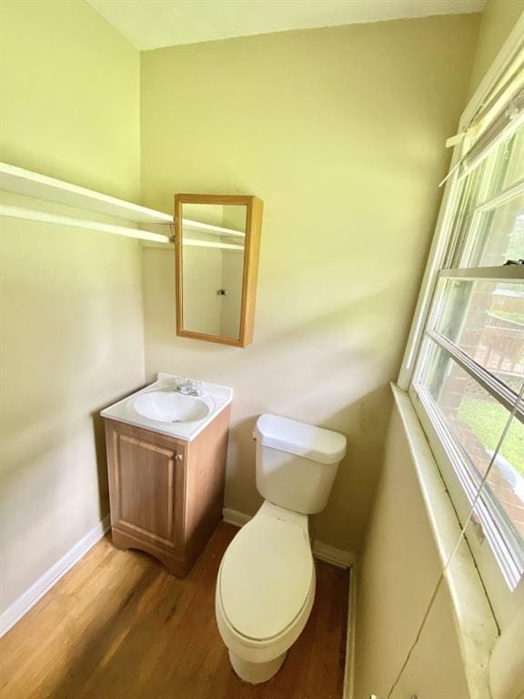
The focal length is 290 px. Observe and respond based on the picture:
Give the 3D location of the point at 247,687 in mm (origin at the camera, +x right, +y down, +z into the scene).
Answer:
(-57, 1356, 1179)

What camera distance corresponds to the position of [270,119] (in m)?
1.30

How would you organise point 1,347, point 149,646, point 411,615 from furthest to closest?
1. point 149,646
2. point 1,347
3. point 411,615

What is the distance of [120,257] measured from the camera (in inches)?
59.9

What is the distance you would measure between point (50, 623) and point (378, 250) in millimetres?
2214

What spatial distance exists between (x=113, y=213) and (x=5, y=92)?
0.48 m

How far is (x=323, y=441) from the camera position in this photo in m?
1.43

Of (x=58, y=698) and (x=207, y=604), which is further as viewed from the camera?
(x=207, y=604)

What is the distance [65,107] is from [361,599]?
2.41m

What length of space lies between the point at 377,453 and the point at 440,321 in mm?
717

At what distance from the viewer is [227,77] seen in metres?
1.31

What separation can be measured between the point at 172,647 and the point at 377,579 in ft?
3.11

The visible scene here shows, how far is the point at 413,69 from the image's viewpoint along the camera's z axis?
111cm

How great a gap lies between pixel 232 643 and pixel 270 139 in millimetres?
1965

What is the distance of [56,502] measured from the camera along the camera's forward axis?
1.42 meters

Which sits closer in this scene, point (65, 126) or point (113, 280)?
point (65, 126)

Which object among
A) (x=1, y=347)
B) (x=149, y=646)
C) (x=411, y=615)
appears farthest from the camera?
(x=149, y=646)

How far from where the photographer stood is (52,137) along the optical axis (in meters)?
1.12

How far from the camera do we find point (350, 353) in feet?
4.66

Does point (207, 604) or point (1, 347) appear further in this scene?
point (207, 604)

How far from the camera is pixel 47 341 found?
1.23 m

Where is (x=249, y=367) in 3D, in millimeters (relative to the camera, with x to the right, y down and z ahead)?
(-67, 97, 1601)

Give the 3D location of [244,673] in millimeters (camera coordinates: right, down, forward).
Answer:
(-69, 1268, 1148)
